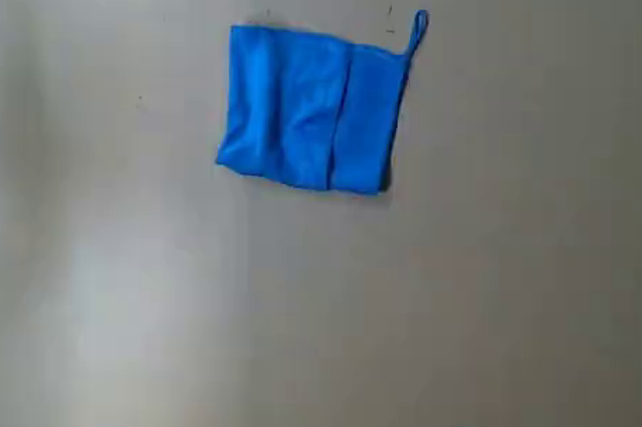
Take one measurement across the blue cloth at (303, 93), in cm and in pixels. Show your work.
True size ≈ 17.0 cm
Edge pixels: (229, 85), (399, 104)
Apparent size = √((399 - 229)² + (104 - 85)²) = 171 px
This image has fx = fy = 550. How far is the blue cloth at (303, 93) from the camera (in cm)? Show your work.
Distance = focal length × true size / apparent size = 550 × 17.0 / 171 = 54.7 cm
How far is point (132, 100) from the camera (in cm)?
55.4
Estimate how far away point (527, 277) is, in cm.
57.6
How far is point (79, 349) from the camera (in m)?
0.608
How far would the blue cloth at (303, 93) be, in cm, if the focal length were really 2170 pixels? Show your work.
Distance = focal length × true size / apparent size = 2170 × 17.0 / 171 = 215.7 cm
